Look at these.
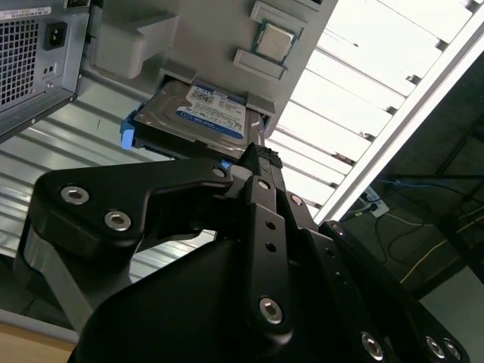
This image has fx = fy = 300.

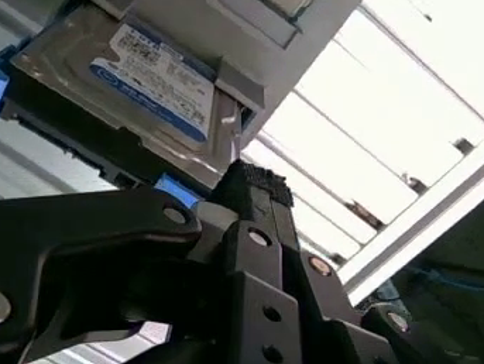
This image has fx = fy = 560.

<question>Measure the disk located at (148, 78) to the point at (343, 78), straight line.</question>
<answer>5.7 inches</answer>
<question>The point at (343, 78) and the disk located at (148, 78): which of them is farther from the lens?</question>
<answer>The point at (343, 78)</answer>
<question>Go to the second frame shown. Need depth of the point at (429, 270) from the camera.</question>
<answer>55.0 inches</answer>
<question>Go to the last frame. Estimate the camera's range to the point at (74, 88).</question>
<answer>8.4 inches</answer>
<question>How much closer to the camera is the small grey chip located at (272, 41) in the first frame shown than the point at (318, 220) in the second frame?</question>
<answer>4.2 inches</answer>
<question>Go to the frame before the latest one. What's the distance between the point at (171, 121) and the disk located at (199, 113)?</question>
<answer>1.6 inches</answer>
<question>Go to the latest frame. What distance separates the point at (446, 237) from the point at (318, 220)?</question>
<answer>41.7 inches</answer>
